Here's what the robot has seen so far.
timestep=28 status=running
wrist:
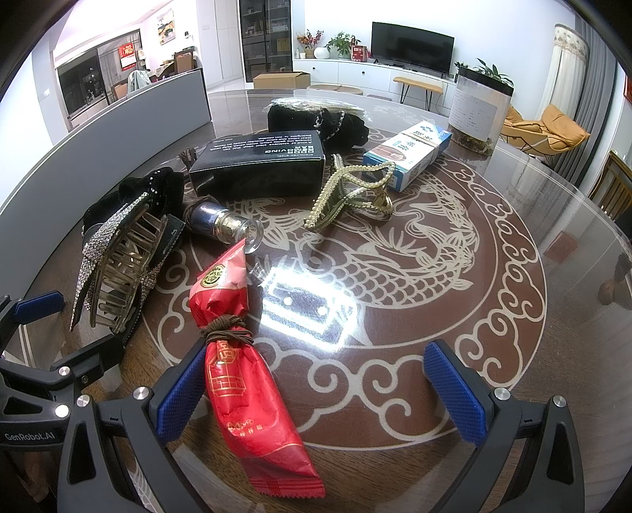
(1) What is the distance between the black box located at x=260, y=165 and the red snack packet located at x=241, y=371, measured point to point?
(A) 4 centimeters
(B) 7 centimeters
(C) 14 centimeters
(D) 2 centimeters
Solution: C
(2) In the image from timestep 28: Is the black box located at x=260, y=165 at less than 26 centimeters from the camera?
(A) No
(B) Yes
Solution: B
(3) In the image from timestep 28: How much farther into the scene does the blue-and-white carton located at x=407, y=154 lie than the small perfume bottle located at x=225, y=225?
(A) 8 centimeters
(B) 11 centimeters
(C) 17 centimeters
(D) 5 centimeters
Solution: D
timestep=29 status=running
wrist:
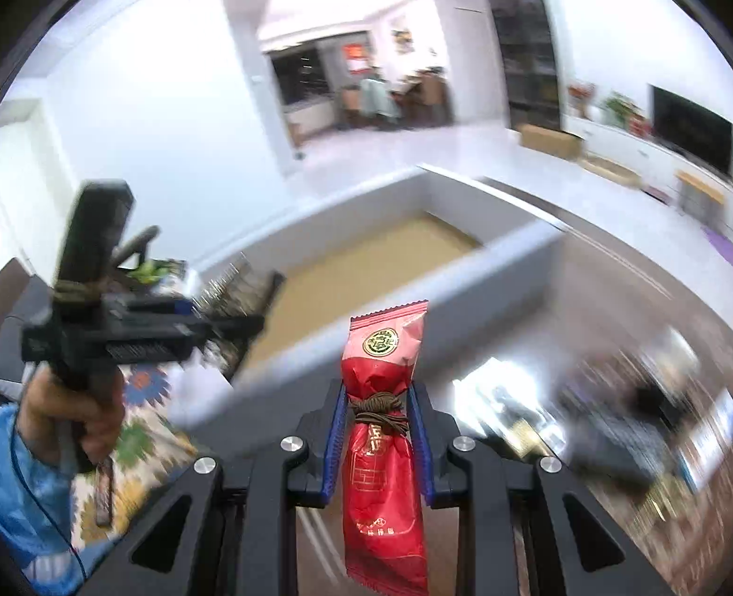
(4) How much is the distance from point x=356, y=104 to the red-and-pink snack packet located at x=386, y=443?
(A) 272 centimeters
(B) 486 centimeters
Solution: B
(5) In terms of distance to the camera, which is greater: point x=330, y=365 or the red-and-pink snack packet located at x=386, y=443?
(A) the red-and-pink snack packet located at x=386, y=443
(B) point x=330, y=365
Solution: B
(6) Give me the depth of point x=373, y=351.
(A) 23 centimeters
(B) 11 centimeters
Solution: B
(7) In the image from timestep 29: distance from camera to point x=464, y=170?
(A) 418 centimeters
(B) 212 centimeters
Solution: B
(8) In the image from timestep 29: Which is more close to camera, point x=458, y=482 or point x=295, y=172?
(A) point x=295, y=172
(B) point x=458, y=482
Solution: B
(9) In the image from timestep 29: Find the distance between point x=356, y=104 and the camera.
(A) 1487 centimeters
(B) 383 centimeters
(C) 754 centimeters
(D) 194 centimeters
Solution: B
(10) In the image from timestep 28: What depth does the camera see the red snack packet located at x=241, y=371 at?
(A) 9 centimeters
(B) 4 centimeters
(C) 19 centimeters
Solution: A
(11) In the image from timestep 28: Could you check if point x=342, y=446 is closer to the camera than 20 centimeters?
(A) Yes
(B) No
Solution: A
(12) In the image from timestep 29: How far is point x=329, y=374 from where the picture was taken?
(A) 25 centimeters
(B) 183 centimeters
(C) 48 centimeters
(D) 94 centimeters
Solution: A
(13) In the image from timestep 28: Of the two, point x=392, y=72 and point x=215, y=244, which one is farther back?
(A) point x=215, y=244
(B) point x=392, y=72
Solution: B
